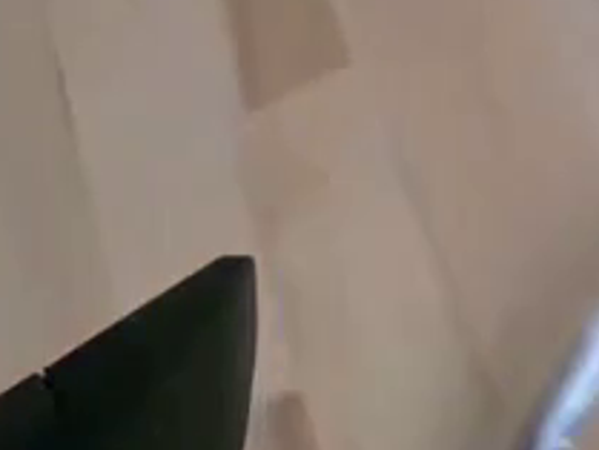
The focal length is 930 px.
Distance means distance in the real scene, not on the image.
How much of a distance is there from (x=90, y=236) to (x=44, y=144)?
3.2cm

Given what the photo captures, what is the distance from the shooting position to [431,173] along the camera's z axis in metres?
0.216

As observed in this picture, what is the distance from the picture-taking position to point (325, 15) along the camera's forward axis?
0.234 meters

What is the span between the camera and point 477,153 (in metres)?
0.212

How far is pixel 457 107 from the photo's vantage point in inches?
8.47

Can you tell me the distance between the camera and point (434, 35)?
220 millimetres

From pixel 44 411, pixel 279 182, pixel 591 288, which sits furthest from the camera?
pixel 279 182

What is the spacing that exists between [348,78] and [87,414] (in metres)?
0.169

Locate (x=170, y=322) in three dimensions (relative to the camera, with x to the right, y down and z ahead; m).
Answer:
(-0.011, 0.009, 0.087)

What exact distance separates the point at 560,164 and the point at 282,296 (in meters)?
0.074

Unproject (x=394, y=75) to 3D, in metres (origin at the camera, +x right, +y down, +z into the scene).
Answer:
(0.023, -0.037, 0.223)

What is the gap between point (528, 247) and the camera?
0.204 metres

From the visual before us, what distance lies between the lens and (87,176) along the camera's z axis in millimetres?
261

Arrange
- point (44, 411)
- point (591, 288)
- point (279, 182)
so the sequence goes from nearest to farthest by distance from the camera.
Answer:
point (44, 411)
point (591, 288)
point (279, 182)

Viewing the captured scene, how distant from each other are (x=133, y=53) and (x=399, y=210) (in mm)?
92

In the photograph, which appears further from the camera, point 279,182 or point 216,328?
point 279,182

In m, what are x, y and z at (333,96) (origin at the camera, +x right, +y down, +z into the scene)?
(0.009, -0.032, 0.230)

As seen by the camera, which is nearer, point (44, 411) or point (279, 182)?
point (44, 411)

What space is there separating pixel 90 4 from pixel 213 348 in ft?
0.663

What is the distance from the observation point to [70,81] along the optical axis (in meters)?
0.268

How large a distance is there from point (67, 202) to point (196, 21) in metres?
0.061

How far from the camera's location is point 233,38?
246mm
